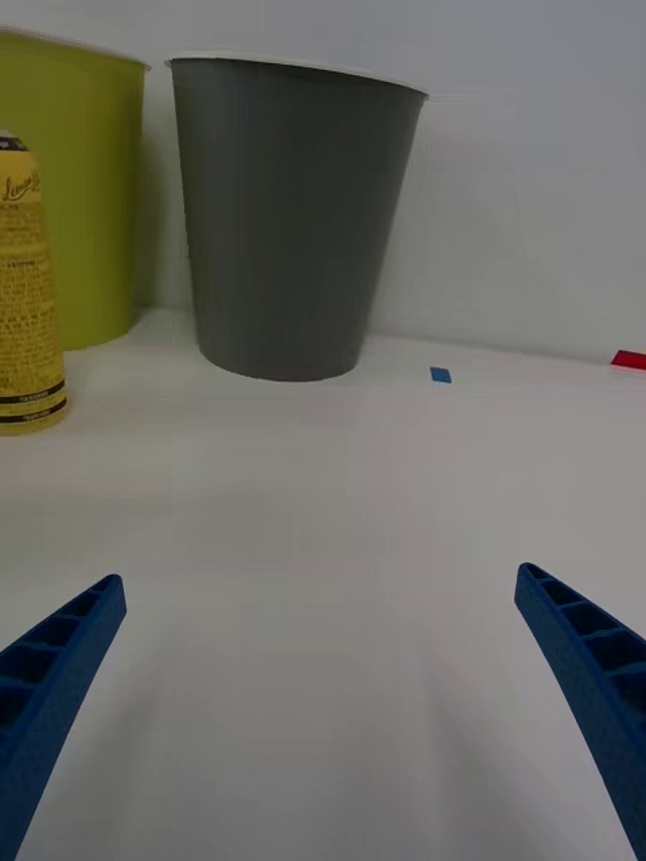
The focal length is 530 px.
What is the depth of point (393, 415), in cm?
42.7
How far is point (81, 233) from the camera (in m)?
0.427
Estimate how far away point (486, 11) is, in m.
0.465
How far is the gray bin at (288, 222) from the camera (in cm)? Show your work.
Actual size ~ 22.9 cm
Opposite edges: (246, 375), (298, 65)
Apparent size = sqrt((298 - 246)**2 + (375 - 65)**2) = 314 px
Distance from the camera = focal length * actual size / apparent size = 530 * 22.9 / 314 = 38.7 cm
